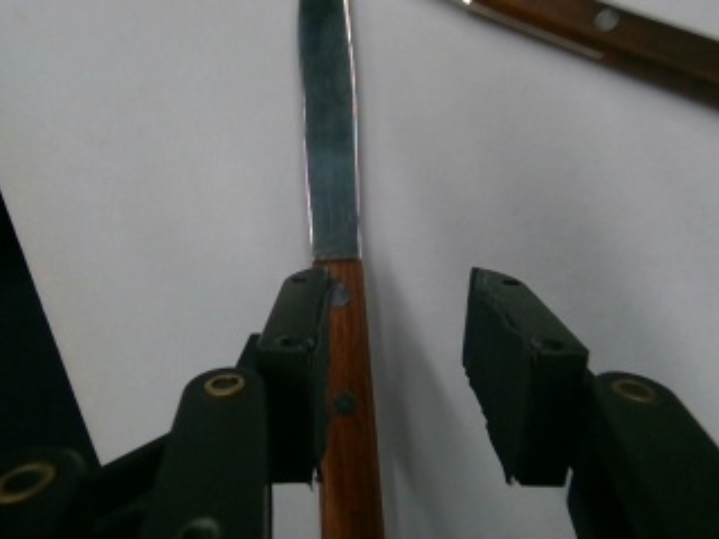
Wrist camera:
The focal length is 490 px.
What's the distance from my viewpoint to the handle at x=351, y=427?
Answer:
103 mm
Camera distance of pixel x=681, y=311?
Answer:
132 mm
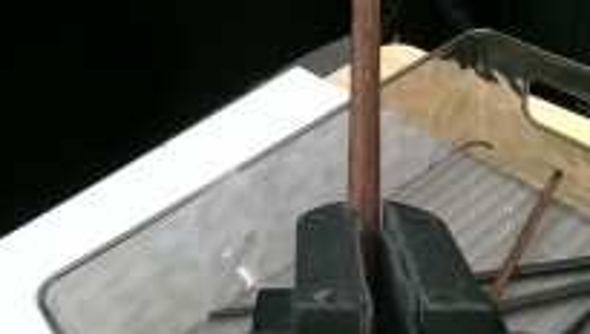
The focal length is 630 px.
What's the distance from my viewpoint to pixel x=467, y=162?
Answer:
372 mm
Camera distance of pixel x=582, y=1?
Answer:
1190 mm
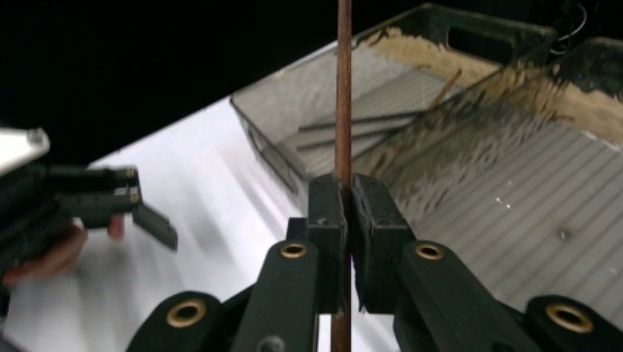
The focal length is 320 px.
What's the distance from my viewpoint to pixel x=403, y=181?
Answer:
214 mm
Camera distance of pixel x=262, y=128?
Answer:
346 mm
